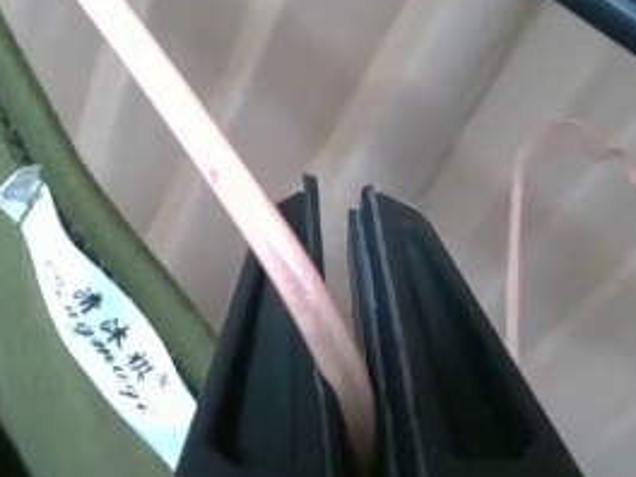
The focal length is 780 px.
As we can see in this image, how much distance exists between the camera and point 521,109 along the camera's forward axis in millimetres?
704

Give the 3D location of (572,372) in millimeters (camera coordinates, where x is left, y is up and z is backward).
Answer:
(-271, -143, -846)

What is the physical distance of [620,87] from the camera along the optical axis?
0.650m

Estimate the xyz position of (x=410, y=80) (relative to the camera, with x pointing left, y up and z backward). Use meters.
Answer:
(-0.086, 0.148, -0.744)

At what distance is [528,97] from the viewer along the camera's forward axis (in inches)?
27.38

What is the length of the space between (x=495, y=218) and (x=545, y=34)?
202 millimetres

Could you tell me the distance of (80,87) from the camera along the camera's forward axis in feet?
3.297

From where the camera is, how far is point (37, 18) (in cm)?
96.5

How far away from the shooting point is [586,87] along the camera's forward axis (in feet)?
2.175

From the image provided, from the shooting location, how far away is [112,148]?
1.033 m

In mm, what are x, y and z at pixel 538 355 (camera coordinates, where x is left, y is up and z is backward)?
(-239, -127, -860)

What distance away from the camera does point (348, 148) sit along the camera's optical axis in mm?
840

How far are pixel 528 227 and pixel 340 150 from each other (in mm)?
211

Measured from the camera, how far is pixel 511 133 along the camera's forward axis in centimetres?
72.4
